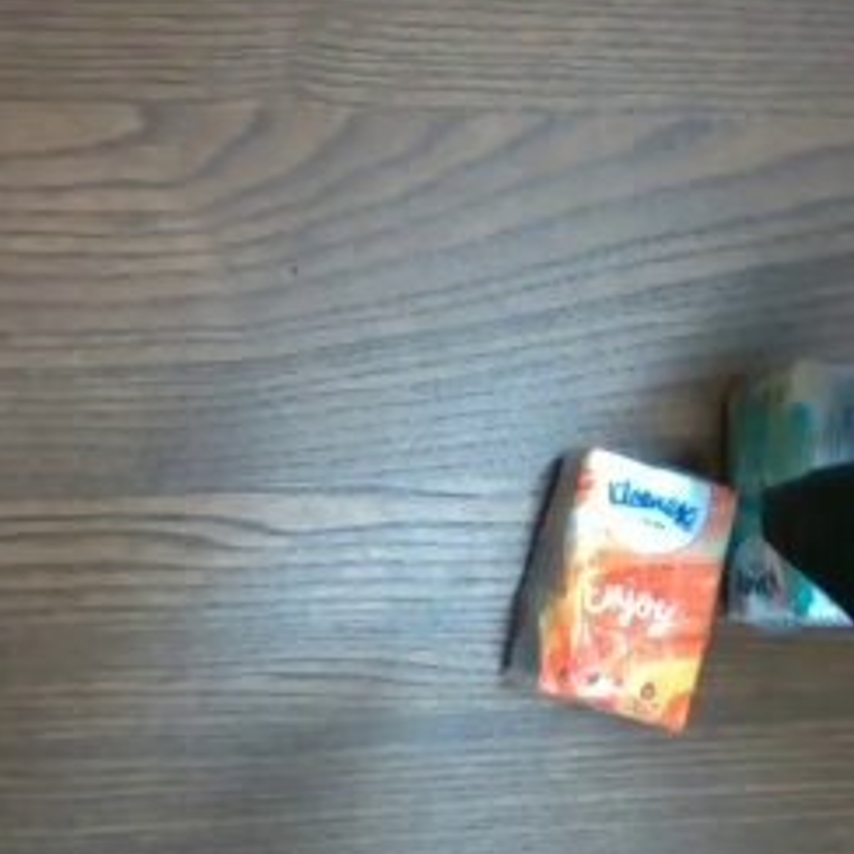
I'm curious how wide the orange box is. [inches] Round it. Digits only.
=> 2
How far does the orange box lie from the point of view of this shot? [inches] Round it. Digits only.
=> 13
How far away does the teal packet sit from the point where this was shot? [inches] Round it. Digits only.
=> 13
